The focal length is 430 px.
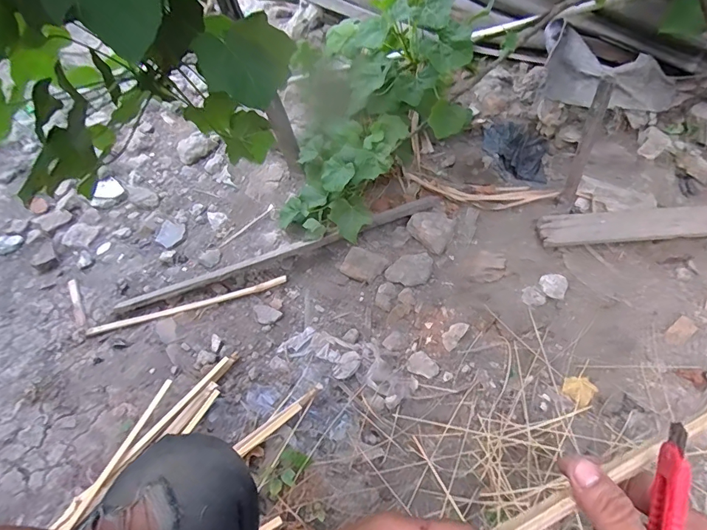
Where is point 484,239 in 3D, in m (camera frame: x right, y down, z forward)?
(0.336, -0.066, 1.107)

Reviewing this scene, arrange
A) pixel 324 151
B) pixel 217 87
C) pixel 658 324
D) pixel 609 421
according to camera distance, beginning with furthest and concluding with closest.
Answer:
pixel 324 151
pixel 658 324
pixel 609 421
pixel 217 87

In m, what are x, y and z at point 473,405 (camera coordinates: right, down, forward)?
(0.246, 0.286, 0.879)

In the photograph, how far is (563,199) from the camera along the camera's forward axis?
1101 millimetres

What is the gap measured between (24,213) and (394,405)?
1261 millimetres

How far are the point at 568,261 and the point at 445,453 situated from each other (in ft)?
1.800

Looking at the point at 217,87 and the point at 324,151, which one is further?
the point at 324,151

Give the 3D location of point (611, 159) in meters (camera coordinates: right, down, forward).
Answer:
(0.698, -0.285, 1.157)

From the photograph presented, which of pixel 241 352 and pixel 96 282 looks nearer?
pixel 241 352

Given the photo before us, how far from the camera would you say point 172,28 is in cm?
49.1

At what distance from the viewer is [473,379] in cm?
92.3

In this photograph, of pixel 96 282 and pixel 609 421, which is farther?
pixel 96 282

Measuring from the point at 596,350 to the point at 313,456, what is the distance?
2.057ft

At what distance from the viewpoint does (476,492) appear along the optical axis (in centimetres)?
77.3

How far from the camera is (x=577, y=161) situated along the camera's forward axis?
3.248 ft

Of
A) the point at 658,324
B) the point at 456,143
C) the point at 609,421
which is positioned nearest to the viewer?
the point at 609,421

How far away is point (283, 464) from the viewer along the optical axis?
80.4 centimetres

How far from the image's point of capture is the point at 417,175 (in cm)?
123.7

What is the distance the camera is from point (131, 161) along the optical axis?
147.7 cm

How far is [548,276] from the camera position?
3.317 feet

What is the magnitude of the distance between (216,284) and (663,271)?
1.090m

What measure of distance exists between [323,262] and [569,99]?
0.831 metres

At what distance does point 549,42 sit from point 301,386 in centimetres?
115.0
